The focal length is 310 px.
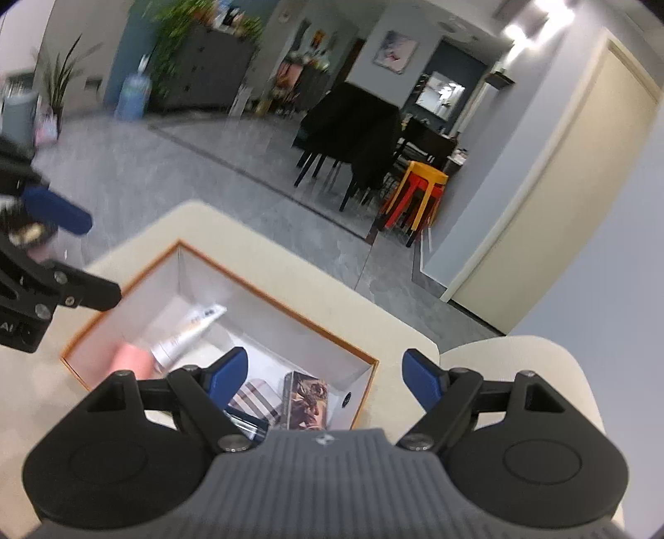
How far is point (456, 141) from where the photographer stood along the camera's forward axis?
2311 millimetres

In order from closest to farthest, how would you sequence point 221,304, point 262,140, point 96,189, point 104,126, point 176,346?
point 176,346, point 221,304, point 96,189, point 104,126, point 262,140

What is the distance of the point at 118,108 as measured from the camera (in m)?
1.940

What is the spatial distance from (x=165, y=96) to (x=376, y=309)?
2.808 metres

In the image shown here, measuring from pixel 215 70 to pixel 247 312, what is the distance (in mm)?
3184

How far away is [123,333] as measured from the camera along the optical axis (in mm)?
321

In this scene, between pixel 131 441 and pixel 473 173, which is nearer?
pixel 131 441

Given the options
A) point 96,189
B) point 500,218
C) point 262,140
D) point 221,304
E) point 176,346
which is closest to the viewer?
point 176,346

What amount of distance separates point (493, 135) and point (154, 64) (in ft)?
9.063

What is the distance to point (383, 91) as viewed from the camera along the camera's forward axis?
3.819m

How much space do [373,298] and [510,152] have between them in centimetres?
107.9

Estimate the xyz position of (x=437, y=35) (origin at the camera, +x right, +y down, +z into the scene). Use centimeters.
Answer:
(144.2, -322.4, 321.9)

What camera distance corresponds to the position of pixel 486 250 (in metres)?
1.650

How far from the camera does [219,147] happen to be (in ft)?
7.354

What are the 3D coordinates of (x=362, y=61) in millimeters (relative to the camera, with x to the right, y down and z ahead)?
(437, -2938, 3698)

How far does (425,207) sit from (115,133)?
2.363m

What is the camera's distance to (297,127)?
407.0 cm

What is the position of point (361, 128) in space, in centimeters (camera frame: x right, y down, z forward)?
(19.1, -91.6, 187.7)

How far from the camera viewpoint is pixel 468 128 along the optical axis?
2674 millimetres

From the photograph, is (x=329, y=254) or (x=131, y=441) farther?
(x=329, y=254)

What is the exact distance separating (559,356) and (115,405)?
0.527m

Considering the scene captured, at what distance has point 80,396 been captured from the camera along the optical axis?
10.61 inches
